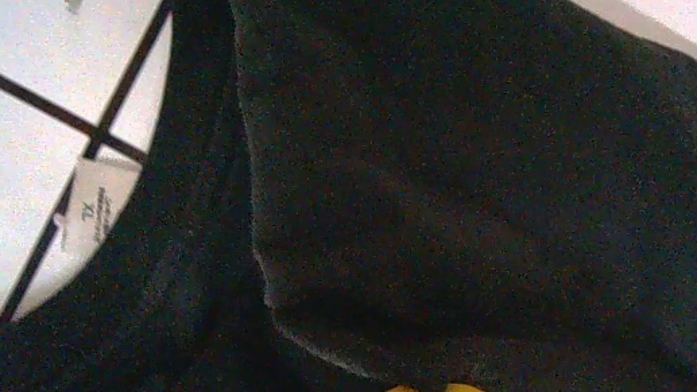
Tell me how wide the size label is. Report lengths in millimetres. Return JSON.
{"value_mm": 15}
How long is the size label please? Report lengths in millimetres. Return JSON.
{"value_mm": 31}
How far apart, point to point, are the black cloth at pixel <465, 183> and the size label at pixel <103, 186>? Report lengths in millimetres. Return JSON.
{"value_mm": 110}
